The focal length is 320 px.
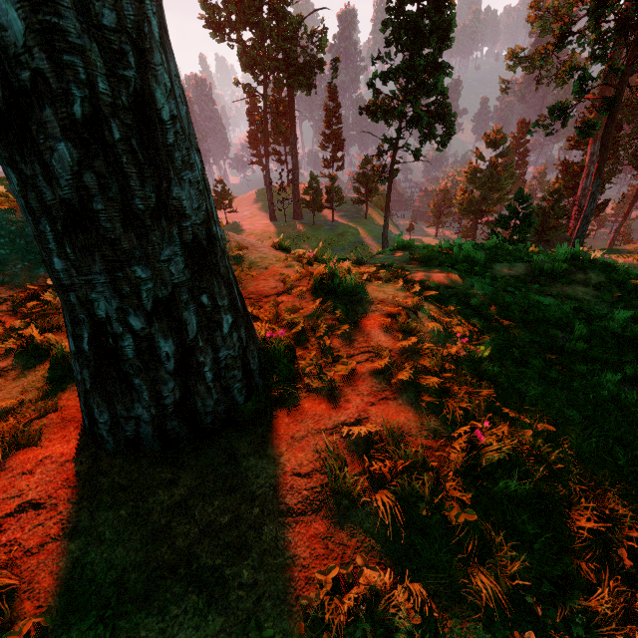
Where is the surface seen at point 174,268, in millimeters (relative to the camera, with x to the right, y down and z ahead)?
(-920, -321, 2037)

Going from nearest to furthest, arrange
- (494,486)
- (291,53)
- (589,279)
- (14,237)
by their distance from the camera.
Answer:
(494,486) < (14,237) < (589,279) < (291,53)

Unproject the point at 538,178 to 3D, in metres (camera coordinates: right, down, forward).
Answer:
(52.80, -33.64, 76.62)

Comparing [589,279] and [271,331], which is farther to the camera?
[589,279]

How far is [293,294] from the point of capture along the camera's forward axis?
458cm

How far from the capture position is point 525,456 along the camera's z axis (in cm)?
277

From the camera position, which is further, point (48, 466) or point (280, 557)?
point (48, 466)

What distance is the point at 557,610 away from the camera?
204cm

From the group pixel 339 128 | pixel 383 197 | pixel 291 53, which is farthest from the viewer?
pixel 383 197

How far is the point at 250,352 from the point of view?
2809mm

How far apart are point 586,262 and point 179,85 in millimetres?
8587

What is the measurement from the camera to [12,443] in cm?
266

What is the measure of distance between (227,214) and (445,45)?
40.4 meters

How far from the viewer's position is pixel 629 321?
468 cm

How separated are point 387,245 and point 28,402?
1258 inches

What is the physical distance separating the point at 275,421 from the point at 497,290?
14.3ft

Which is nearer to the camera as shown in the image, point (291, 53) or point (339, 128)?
point (291, 53)

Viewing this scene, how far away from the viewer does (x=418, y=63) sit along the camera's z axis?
22.4 meters

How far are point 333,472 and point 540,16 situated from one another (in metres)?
52.2

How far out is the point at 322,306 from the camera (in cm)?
427

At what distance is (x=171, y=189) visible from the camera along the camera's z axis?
189 centimetres

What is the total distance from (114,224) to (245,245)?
4.03m

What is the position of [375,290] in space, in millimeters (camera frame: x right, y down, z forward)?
(797, -402, 4516)
